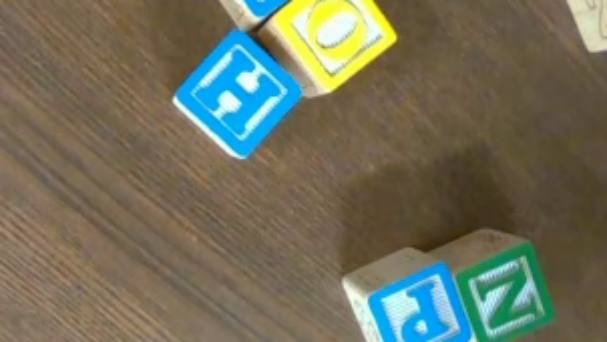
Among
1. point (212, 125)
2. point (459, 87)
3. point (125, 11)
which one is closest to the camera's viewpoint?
point (212, 125)

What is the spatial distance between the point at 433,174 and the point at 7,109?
0.512ft

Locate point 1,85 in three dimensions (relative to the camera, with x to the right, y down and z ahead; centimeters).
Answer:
(-10.4, -2.9, 21.6)

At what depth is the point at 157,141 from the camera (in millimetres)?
229

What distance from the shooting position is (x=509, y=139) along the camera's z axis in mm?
258

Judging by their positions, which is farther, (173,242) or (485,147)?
(485,147)

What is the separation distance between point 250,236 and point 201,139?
0.04m

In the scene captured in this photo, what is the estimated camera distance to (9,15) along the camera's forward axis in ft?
0.71

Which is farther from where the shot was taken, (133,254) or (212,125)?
(133,254)

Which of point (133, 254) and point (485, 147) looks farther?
point (485, 147)

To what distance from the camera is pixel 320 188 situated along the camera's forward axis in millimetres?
242

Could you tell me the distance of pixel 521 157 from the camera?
25.9cm

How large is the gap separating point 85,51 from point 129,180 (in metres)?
0.05

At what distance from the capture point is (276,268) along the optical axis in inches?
9.45

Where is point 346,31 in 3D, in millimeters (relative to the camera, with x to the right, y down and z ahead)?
(13, -45, 211)

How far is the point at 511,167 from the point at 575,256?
0.04 metres

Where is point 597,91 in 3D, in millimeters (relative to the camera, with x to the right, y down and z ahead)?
(114, -31, 265)

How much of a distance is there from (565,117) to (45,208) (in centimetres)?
19.9

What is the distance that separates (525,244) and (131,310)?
0.14m

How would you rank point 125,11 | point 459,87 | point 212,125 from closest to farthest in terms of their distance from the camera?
point 212,125 < point 125,11 < point 459,87

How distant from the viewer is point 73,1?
220 mm

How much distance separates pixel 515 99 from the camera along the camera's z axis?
0.846 ft

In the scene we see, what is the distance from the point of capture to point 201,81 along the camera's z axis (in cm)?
20.1
